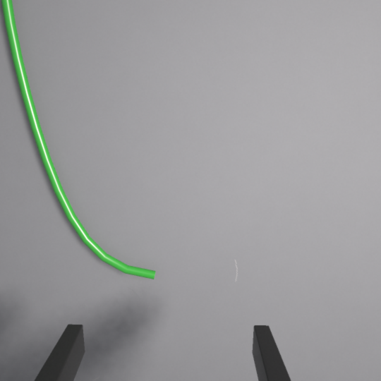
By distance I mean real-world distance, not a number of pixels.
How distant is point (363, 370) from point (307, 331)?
5.3 centimetres

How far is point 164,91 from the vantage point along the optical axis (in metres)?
0.232

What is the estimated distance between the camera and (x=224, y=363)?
0.275 metres

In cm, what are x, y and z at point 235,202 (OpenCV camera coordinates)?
(2.9, 0.8, 24.8)

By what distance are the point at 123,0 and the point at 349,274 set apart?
0.224 metres

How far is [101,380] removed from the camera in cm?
27.7

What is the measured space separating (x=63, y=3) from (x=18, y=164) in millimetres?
99

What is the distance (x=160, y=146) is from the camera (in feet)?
0.785

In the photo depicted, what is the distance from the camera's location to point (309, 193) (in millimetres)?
246

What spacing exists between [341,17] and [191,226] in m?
0.153

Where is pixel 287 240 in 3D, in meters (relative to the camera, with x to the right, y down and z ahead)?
(0.064, 0.033, 0.254)

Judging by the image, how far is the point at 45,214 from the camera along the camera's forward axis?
0.249 meters

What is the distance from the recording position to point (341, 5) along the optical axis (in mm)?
221

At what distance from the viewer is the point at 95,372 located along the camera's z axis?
276 millimetres

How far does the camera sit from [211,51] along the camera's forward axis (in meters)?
0.226

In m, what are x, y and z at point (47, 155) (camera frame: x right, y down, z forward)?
(-0.088, -0.021, 0.236)

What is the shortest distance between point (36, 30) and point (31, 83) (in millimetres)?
30

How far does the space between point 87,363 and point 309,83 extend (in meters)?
0.241
